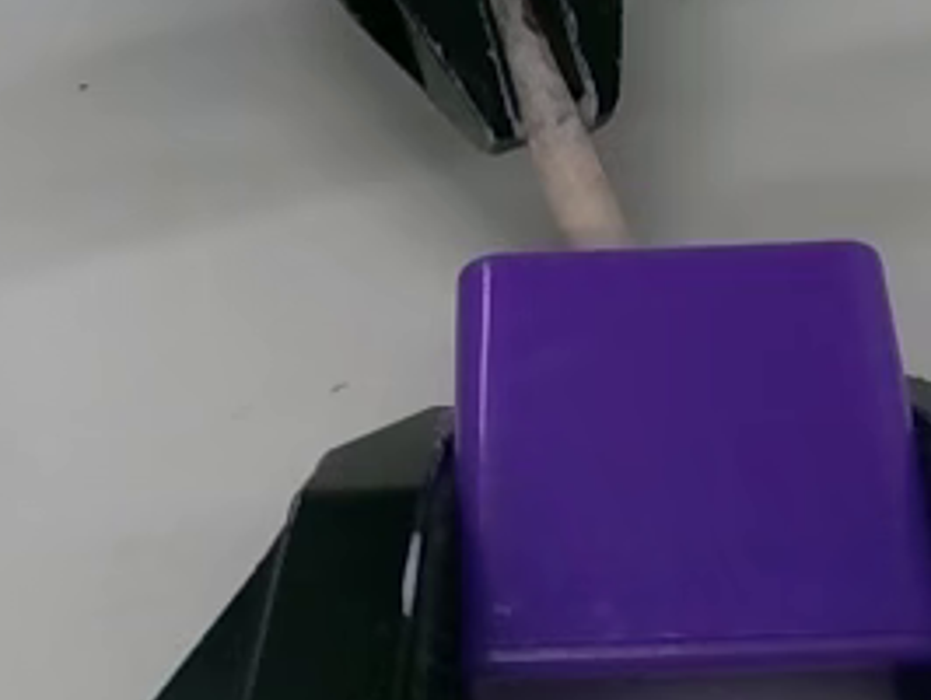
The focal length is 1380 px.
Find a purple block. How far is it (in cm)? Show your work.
Position in the image: (698, 558)
Edges: (462, 526), (923, 507)
Size in pixels = sqrt((923 - 462)**2 + (526 - 507)**2) = 461 px
True size ~ 2.7 cm
Distance = focal length * true size / size in pixels = 1380 * 2.7 / 461 = 8.1 cm
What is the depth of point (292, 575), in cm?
7.2
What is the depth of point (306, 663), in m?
0.067
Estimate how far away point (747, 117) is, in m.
0.134
